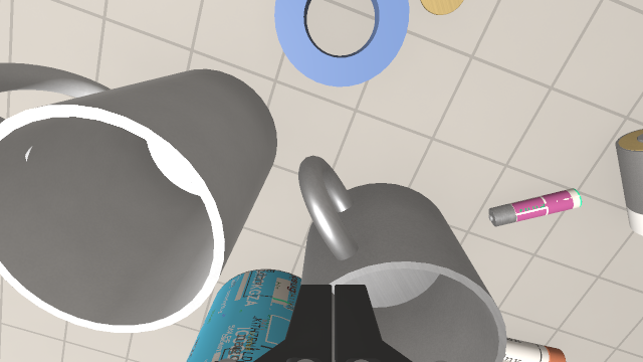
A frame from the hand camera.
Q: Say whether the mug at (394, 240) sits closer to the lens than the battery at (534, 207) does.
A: yes
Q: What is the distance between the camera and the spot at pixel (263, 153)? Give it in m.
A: Roughly 0.160 meters.
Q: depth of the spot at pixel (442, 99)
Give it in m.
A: The camera is 0.186 meters from the spot at pixel (442, 99).
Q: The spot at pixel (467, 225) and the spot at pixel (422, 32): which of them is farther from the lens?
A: The spot at pixel (467, 225) is farther.
